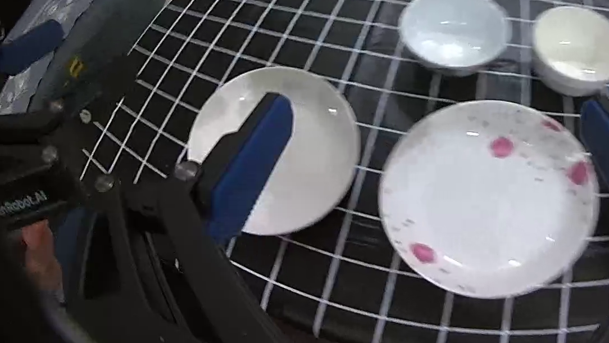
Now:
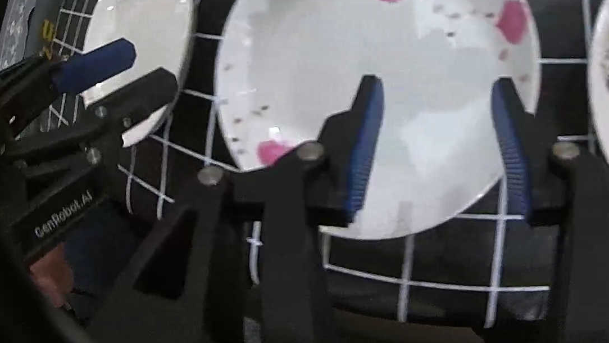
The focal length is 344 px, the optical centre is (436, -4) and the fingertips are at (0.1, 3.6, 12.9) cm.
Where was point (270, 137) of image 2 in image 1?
[416, 241]
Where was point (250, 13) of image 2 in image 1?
[406, 155]
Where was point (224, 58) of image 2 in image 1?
[385, 186]
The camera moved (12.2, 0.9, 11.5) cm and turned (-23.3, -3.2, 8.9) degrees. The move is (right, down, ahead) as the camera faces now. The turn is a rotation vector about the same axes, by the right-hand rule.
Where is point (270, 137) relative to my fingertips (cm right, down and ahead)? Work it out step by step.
Same point in image 1: (416, 241)
Lens distortion: too large to triangulate
Depth ≈ 17.7 cm
Right of the camera ≈ -10.0 cm
Down from the camera ≈ 8.5 cm
From the fingertips = (right, down, depth) - fingertips = (-10.0, 8.5, 17.7) - (0.1, 3.6, 12.9) = (-10.1, 4.9, 4.8) cm
Between the fingers? no
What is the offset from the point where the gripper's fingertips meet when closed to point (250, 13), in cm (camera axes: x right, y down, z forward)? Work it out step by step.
Same point in image 1: (406, 155)
Lens distortion: too large to triangulate
Depth ≈ 19.8 cm
Right of the camera ≈ -11.9 cm
Down from the camera ≈ 1.1 cm
From the fingertips = (right, down, depth) - fingertips = (-11.9, 1.1, 19.8) - (0.1, 3.6, 12.9) = (-12.0, -2.5, 6.9) cm
Between the fingers? no
